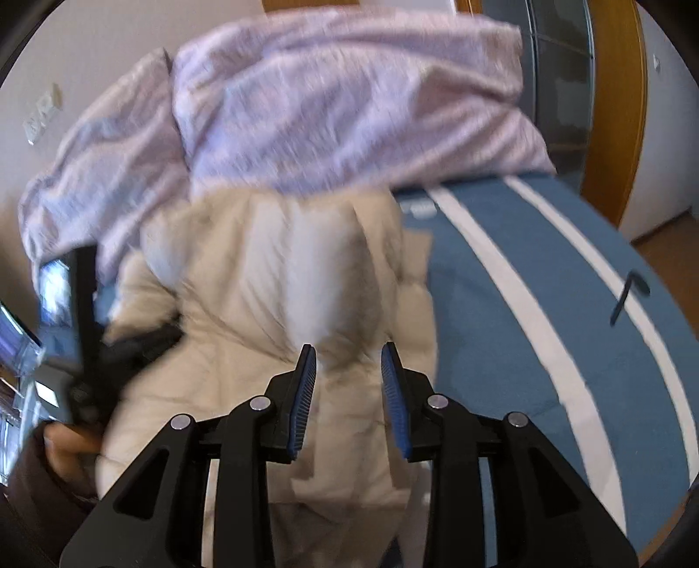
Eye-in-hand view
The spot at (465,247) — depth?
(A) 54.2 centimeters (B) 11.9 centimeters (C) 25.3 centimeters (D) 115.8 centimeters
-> (C) 25.3 centimeters
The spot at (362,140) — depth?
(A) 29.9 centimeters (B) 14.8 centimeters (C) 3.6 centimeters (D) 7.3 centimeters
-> (A) 29.9 centimeters
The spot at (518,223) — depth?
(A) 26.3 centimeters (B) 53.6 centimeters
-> (A) 26.3 centimeters
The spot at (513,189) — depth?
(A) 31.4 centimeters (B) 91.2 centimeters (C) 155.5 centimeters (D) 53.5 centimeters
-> (A) 31.4 centimeters
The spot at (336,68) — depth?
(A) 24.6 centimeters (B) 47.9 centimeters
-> (A) 24.6 centimeters
